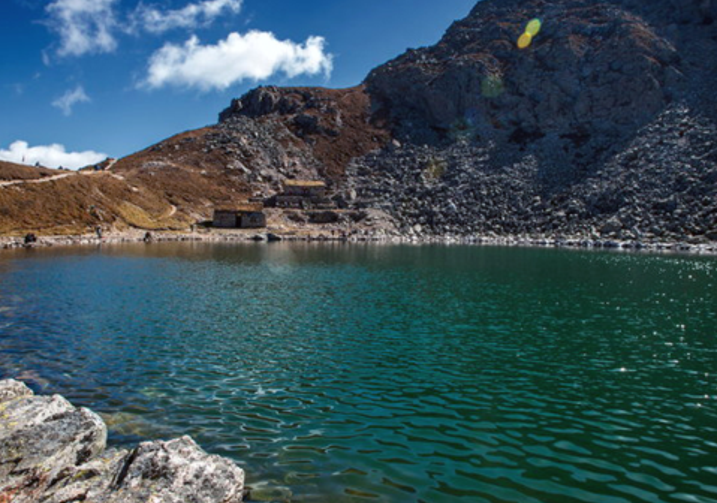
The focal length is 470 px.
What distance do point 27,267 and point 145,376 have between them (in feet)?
141

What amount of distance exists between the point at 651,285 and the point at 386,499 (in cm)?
4051

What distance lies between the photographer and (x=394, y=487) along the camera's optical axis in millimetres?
10984

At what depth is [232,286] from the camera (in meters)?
40.8

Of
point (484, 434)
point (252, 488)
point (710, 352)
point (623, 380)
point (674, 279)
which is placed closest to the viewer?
point (252, 488)

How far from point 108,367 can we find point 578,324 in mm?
24521

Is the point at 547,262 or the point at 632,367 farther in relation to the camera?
the point at 547,262

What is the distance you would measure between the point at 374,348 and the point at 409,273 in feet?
94.8

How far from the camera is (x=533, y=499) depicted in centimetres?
1058

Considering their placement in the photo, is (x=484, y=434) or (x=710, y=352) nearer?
(x=484, y=434)

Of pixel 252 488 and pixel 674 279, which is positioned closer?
pixel 252 488

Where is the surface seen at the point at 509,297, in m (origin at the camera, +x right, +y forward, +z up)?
(11.57, 36.49, -3.52)

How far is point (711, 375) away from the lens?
18.9 m

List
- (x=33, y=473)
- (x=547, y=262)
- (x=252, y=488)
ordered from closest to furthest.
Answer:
(x=33, y=473) < (x=252, y=488) < (x=547, y=262)

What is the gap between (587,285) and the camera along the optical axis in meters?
42.4

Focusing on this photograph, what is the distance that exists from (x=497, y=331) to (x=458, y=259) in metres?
40.6

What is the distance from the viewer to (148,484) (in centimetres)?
796

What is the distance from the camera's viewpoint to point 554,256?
70.3m

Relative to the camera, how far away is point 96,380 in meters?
17.6

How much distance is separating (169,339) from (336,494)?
1596cm

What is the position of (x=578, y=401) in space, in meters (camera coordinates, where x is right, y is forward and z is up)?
(7.40, 16.17, -5.07)

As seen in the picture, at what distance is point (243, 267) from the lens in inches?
2184

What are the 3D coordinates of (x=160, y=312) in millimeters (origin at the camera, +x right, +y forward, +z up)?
(-12663, 29853, -3902)
